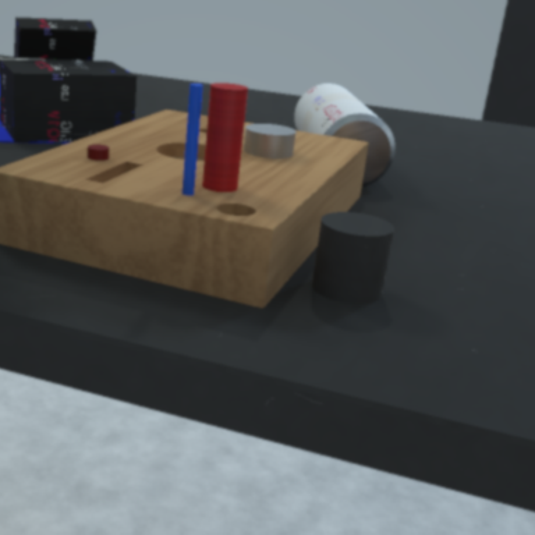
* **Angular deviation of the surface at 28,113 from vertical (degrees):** 0°
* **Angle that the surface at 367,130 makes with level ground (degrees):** 89°
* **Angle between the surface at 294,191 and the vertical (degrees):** 90°
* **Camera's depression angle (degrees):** 22°
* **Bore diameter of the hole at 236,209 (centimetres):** 2 cm
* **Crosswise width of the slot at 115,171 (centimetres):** 1 cm
